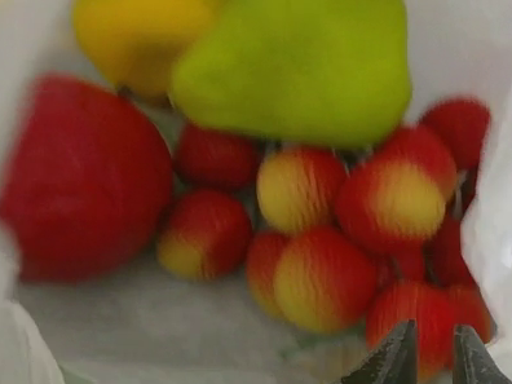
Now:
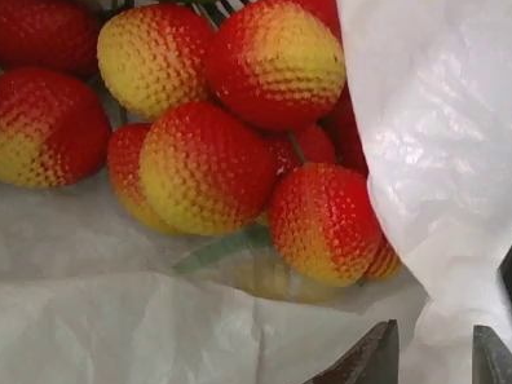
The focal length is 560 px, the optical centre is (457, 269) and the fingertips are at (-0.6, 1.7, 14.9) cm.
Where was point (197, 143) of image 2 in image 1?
[320, 258]
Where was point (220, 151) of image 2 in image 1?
[336, 266]
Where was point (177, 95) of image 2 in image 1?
[311, 220]
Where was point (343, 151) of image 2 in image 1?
[436, 273]
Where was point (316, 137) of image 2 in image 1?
[413, 260]
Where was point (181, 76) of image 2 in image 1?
[316, 206]
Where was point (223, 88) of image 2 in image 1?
[345, 219]
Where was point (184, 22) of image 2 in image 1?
[324, 166]
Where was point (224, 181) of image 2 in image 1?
[336, 289]
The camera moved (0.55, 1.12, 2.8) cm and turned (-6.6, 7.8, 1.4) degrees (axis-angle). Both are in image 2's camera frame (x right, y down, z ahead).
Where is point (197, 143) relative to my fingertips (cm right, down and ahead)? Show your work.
Match in image 1: (320, 258)
Lens distortion: small
Without the rotation = (320, 258) rotated by (6.6, -7.8, -1.4) degrees = (233, 196)
Parallax in y = 196 - 143 = 53 px
Pixels from centre = 196 - 269 = -73 px
Depth = (focal length · move down - pixels from centre · move ahead) / parallax = (560 · 1.12 - (-73) · 2.8) / 53 = (627.2 - (-204.4)) / 53 = 831.6 / 53 = 15.7 cm
Right of the camera = (x - centre x) · depth / focal length = (197 - 457) · 15.7 / 560 = -7.3 cm
Down from the camera = (y - centre y) · depth / focal length = (143 - 269) · 15.7 / 560 = -3.5 cm
Offset = (right, down, depth) - fingertips = (-7.3, -3.5, 15.7) - (-0.6, 1.7, 14.9) = (-6.7, -5.2, 0.8) cm
Is that point where the fingertips would close? no
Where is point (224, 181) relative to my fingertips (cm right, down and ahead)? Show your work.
Match in image 1: (336, 289)
Lens distortion: small
Without the rotation = (336, 289) rotated by (6.6, -7.8, -1.4) degrees = (253, 228)
Parallax in y = 228 - 181 = 47 px
Pixels from centre = 228 - 269 = -41 px
Depth = (focal length · move down - pixels from centre · move ahead) / parallax = (560 · 1.12 - (-41) · 2.8) / 47 = (627.2 - (-114.8)) / 47 = 742 / 47 = 15.8 cm
Right of the camera = (x - centre x) · depth / focal length = (224 - 457) · 15.8 / 560 = -6.6 cm
Down from the camera = (y - centre y) · depth / focal length = (181 - 269) · 15.8 / 560 = -2.5 cm
Offset = (right, down, depth) - fingertips = (-6.6, -2.5, 15.8) - (-0.6, 1.7, 14.9) = (-6.0, -4.2, 0.9) cm
Is that point where the fingertips would close? no
